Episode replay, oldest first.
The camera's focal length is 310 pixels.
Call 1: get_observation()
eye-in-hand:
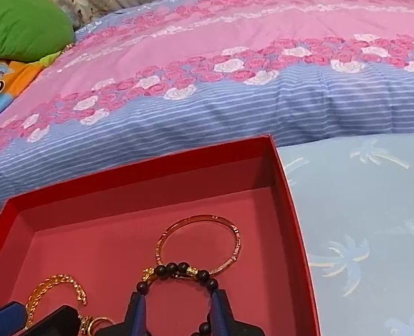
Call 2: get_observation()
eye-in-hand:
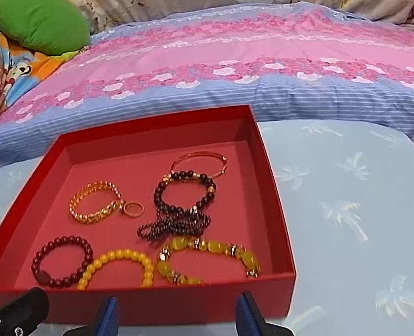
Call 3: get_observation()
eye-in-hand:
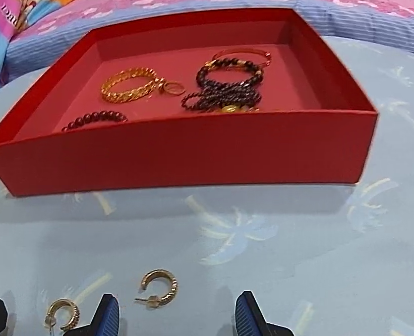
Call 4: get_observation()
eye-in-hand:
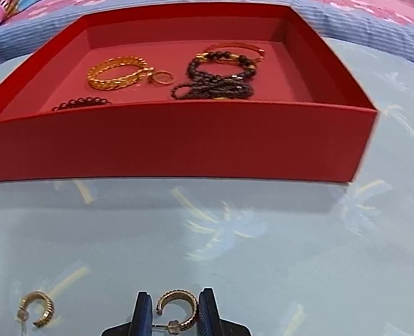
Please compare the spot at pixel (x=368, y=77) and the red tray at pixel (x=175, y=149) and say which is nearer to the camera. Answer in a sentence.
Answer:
The red tray at pixel (x=175, y=149) is nearer the lens.
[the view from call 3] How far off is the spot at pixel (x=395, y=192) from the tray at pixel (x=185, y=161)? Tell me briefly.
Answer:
Looks like 12.9 centimeters.
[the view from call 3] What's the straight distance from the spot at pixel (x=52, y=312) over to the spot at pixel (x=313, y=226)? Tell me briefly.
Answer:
Around 14.3 centimeters.
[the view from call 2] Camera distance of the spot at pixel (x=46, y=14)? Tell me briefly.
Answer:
Roughly 78.6 centimeters.
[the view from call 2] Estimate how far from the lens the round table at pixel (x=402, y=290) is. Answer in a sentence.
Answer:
I'd estimate 18.8 centimeters.
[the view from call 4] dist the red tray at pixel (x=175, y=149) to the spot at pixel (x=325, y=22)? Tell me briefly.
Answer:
Close to 36.1 centimeters.
